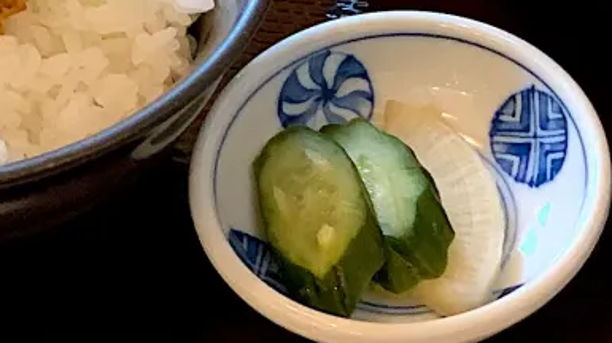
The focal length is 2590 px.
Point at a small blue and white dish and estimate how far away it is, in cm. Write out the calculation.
Location: (472, 104)
Edge pixels: (193, 161), (606, 167)
Span in the image = sqrt((606 - 193)**2 + (167 - 161)**2) = 413 px
Actual span ~ 9.0 cm
Distance = focal length * actual span / span in the image = 2590 * 9.0 / 413 = 56.4 cm
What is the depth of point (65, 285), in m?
0.556
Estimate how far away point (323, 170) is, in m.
0.547
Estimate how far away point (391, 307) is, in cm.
54.5
